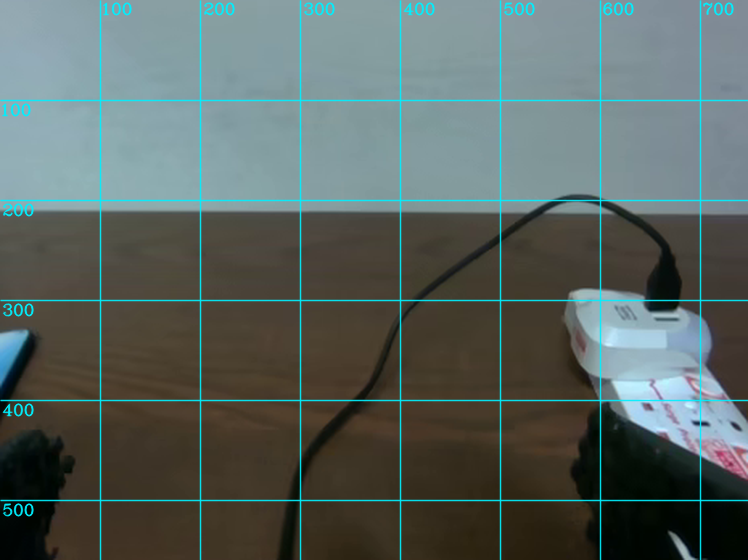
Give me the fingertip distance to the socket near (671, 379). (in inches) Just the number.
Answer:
11.9
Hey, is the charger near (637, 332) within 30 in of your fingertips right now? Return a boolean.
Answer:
True
